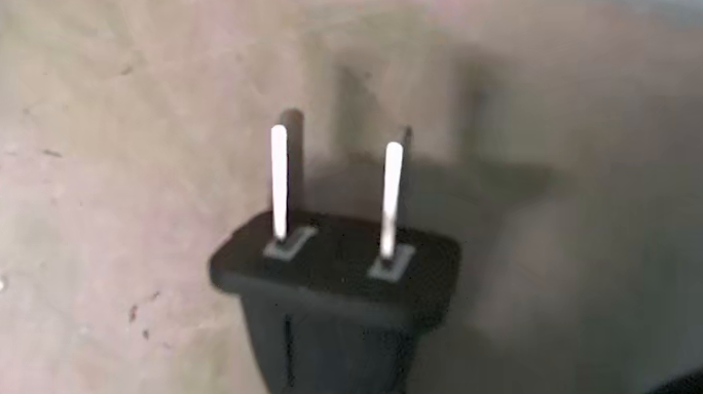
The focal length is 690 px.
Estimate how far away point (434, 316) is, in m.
0.08
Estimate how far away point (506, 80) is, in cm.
8.8
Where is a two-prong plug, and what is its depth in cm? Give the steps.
Position in the image: (345, 285)
Edge pixels: (216, 252), (432, 326)
Apparent size = sqrt((432 - 216)^2 + (326 - 252)^2) = 228 px
True size ≈ 2.6 cm
Distance from the camera = focal length * true size / apparent size = 690 * 2.6 / 228 = 7.9 cm
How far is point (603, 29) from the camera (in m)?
0.09
